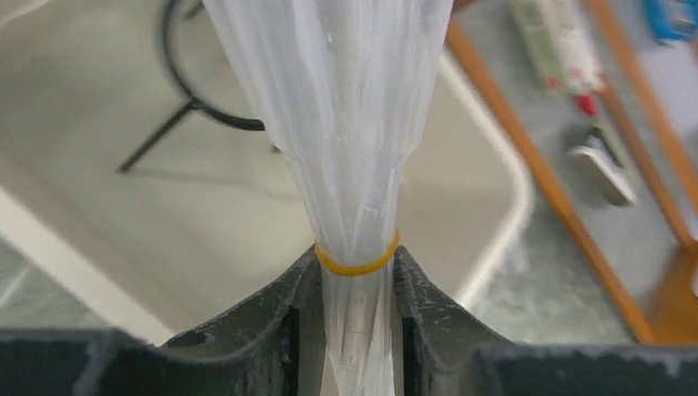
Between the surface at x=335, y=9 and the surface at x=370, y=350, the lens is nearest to the surface at x=335, y=9.
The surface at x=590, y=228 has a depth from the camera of 546 mm.
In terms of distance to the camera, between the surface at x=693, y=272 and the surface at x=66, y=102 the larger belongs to the surface at x=693, y=272.
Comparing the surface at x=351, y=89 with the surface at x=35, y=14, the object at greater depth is the surface at x=35, y=14.
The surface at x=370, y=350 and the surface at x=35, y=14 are 269 mm apart.
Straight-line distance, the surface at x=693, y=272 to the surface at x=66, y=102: 713 mm.
